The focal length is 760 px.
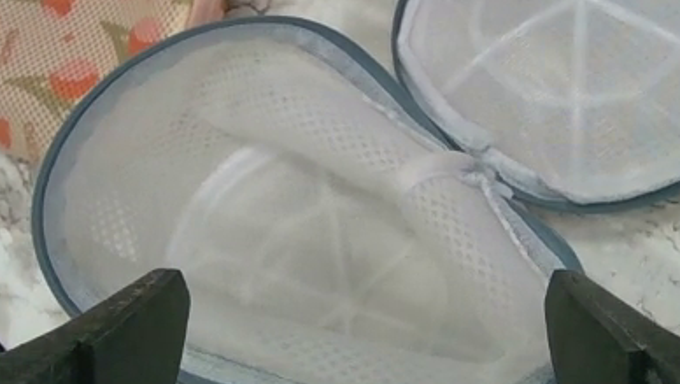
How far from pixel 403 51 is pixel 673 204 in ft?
0.419

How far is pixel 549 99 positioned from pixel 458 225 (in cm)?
9.8

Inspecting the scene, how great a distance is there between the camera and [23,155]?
0.391m

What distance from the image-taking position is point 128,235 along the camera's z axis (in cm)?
25.3

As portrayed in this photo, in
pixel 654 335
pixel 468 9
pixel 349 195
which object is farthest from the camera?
pixel 468 9

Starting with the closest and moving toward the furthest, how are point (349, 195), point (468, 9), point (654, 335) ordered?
point (654, 335) → point (349, 195) → point (468, 9)

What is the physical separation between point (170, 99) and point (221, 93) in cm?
1.7

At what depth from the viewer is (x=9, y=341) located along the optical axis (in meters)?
0.413

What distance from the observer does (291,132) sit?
0.886 ft

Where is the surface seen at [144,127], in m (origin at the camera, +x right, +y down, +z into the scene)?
(-0.065, -0.022, 0.261)

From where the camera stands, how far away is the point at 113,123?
0.256m

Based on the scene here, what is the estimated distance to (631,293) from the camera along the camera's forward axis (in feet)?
0.906

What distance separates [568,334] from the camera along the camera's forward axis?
0.128m

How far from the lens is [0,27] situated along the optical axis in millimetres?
408

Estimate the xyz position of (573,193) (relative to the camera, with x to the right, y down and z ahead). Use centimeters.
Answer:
(9.2, 0.1, 29.0)

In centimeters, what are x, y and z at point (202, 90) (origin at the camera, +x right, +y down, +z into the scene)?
(-4.7, -3.5, 26.9)

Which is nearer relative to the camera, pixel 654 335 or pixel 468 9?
pixel 654 335

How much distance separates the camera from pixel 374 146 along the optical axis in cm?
26.0

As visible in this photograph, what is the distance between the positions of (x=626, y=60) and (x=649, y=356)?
229mm

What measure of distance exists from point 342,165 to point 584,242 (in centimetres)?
10.1

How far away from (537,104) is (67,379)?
0.247m
